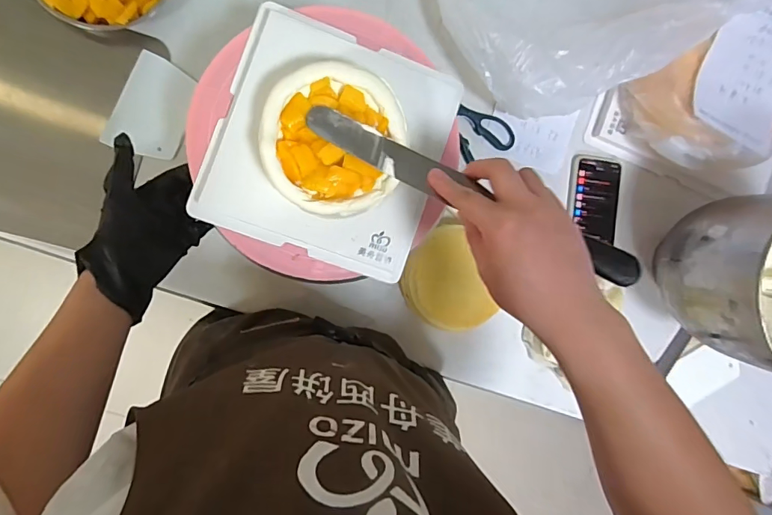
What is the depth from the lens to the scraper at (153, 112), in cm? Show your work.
Edge pixels: (177, 66), (134, 153)
Actual span across the line of sight ~ 12.8 cm
Span in pixels = sqrt((177 - 134)**2 + (153 - 66)**2) = 97 px
Focal length ~ 440 px
Distance from the camera = focal length * actual span / span in pixels = 440 * 12.8 / 97 = 58.1 cm
